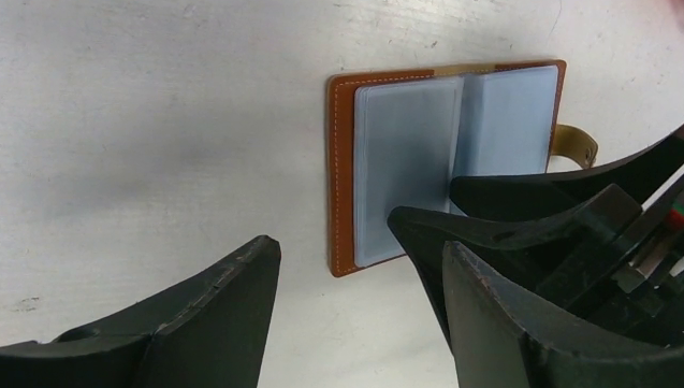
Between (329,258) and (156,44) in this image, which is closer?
(156,44)

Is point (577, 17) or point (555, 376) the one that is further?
point (577, 17)

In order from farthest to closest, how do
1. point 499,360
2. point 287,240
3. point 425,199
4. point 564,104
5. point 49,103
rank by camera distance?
point 564,104 → point 425,199 → point 287,240 → point 49,103 → point 499,360

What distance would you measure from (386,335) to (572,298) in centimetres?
16.5

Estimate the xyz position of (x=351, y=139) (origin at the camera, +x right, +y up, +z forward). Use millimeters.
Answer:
(5, 26, 222)

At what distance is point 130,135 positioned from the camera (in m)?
0.180

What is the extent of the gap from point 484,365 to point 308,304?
0.559 feet

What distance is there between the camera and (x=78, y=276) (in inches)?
7.50

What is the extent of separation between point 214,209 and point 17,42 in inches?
3.53

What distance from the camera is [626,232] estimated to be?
129 mm

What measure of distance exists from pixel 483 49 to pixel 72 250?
0.704ft

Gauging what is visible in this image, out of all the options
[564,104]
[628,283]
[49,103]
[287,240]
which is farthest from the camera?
[564,104]

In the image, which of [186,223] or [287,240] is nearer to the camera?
[186,223]

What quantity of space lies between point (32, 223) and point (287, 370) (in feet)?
0.486

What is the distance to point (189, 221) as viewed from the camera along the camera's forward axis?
0.204 m

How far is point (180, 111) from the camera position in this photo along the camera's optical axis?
0.186 metres

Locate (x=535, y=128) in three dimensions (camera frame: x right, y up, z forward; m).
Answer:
(0.116, 0.039, 0.270)

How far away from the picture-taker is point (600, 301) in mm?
147

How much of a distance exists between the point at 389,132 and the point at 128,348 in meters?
0.178

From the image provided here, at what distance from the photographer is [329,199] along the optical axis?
0.233 meters

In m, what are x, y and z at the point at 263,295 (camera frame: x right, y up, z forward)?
(-0.022, -0.029, 0.134)

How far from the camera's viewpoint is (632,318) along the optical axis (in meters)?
0.140

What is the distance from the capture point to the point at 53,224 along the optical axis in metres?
0.179
